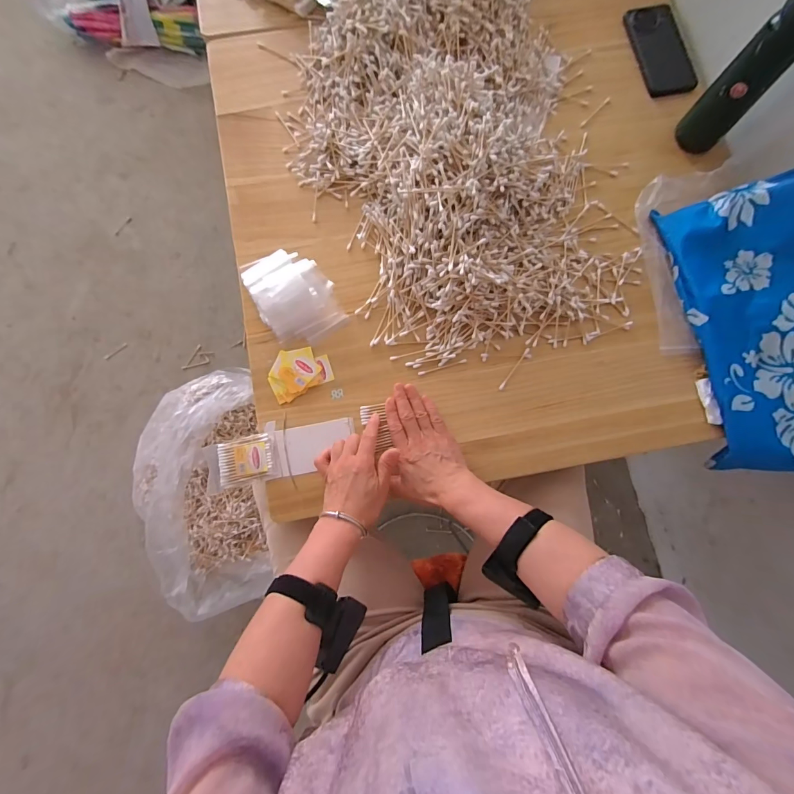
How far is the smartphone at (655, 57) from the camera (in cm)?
57.5
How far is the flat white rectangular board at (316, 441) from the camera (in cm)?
50.0
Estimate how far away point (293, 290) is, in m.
0.494
